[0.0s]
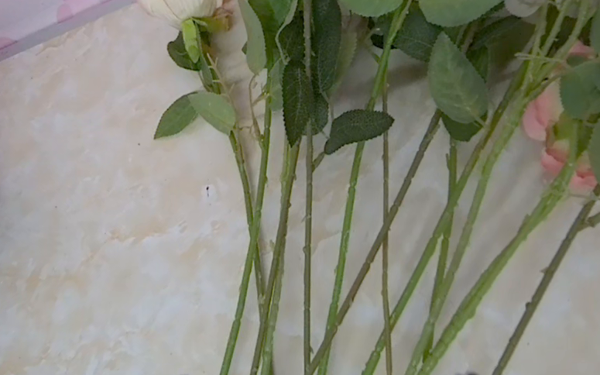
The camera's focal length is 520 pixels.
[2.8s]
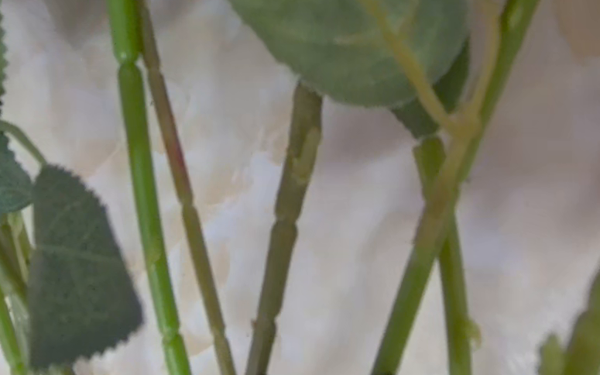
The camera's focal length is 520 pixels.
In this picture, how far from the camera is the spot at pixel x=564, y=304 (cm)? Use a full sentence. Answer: The scene depth at the spot at pixel x=564, y=304 is 11.7 centimetres.
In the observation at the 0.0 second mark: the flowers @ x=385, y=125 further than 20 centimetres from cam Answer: yep
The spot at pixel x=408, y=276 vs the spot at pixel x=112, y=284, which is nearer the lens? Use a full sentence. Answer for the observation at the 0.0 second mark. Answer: In the comparison between the spot at pixel x=408, y=276 and the spot at pixel x=112, y=284, the closer to the camera is the spot at pixel x=408, y=276.
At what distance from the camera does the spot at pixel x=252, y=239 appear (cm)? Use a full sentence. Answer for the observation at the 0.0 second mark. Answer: The spot at pixel x=252, y=239 is at a depth of 37.9 centimetres.
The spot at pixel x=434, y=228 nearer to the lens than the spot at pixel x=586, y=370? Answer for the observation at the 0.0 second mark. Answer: nope
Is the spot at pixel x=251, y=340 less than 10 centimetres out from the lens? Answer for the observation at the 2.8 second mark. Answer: nope
